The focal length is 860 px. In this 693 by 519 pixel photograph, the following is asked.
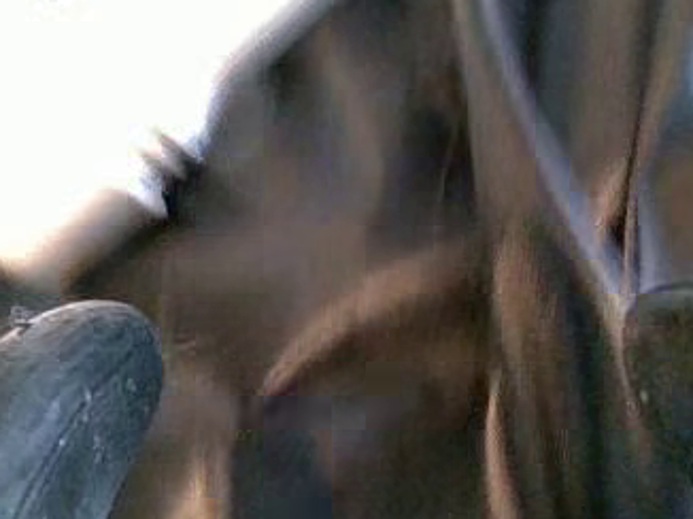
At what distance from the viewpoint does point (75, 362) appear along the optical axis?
0.258 ft

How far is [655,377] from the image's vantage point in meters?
0.10

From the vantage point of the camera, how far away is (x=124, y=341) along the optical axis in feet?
0.29

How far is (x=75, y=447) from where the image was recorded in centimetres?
7.3
